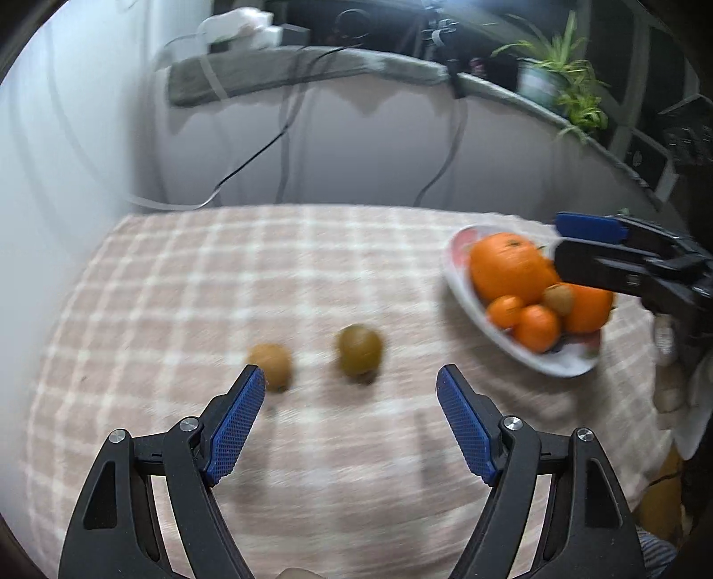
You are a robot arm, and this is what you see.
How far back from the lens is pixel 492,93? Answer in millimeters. 325 mm.
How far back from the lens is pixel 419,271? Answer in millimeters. 245 mm.
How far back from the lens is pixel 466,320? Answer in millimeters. 211 mm.
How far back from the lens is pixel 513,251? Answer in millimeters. 183 mm.
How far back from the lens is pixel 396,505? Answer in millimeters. 114 mm.
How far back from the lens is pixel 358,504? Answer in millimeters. 113 mm.
